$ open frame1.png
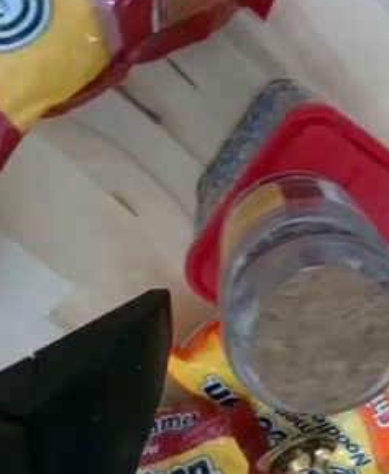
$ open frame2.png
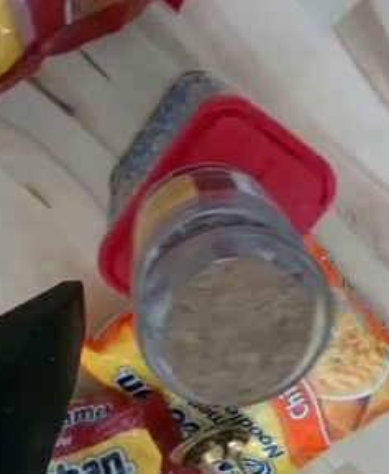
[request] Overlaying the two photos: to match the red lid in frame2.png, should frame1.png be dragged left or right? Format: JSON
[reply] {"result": "left"}
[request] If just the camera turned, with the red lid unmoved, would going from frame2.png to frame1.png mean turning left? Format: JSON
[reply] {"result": "yes"}
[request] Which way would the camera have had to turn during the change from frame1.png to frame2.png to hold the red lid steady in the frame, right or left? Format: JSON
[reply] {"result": "left"}
